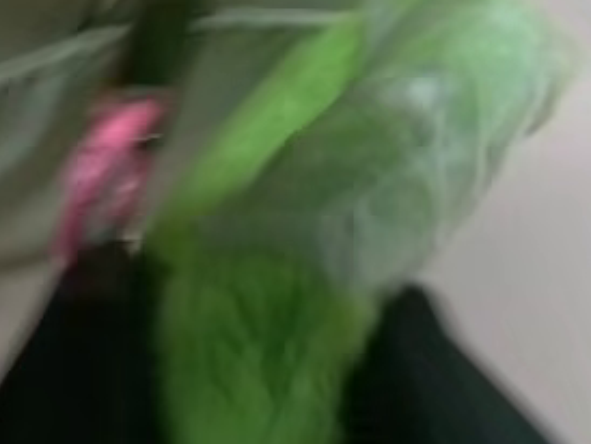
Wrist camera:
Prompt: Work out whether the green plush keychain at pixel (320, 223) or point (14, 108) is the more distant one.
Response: point (14, 108)

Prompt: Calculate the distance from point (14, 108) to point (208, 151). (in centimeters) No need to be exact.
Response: ~2 cm

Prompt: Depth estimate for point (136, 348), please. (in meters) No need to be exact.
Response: ~0.07 m

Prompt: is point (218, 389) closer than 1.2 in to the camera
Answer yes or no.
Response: no

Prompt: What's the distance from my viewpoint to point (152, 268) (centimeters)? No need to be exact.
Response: ~8 cm

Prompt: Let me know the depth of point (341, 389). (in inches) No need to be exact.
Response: ~3 in

